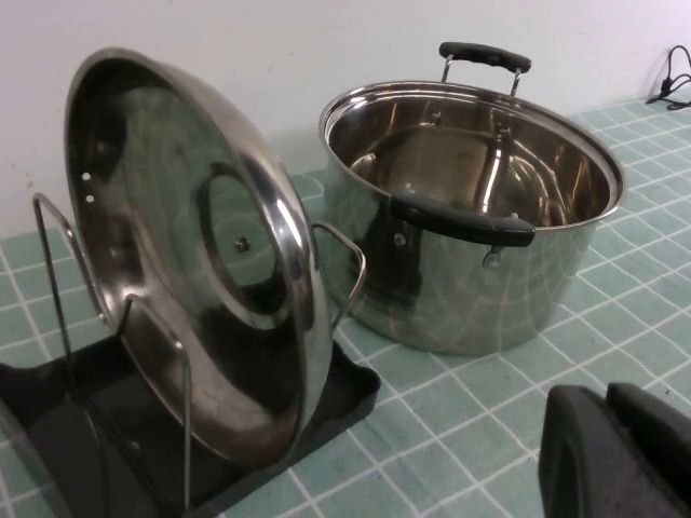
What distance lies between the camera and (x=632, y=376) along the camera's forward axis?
1.672ft

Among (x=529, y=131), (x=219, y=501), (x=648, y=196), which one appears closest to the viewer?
(x=219, y=501)

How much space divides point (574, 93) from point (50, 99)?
2.158ft

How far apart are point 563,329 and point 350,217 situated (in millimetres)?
214

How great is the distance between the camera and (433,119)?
1.899 feet

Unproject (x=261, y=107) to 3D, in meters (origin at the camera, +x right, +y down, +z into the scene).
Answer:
(-0.077, -0.155, 0.632)

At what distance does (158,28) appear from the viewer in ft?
1.74

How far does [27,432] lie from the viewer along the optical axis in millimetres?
416

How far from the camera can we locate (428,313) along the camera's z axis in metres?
0.48

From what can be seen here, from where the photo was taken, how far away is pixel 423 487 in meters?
0.41

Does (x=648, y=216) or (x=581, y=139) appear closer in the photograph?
(x=581, y=139)

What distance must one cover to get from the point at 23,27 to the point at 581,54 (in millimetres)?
653

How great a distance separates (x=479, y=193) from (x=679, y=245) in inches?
9.27

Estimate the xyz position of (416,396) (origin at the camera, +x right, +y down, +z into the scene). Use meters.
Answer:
(0.055, 0.094, 0.476)

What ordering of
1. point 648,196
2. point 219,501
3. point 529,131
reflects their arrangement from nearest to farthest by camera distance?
point 219,501 → point 529,131 → point 648,196

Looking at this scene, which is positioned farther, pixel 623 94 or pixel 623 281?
pixel 623 94

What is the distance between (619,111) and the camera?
95.5cm

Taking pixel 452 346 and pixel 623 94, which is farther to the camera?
pixel 623 94

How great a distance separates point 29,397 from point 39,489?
66mm

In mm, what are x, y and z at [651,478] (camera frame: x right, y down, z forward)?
(38, 26, 81)

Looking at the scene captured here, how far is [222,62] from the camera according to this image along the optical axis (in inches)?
22.85

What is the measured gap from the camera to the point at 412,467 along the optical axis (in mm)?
426

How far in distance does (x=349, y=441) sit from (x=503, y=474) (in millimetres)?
102
